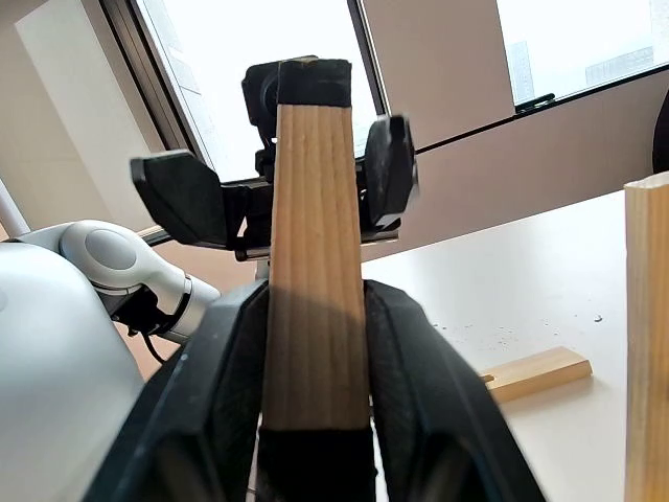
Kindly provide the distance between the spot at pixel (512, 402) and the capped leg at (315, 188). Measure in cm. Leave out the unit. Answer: 34.5
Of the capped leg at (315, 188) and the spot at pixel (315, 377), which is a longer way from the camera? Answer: capped leg at (315, 188)
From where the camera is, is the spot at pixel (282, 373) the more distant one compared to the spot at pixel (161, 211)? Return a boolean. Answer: false
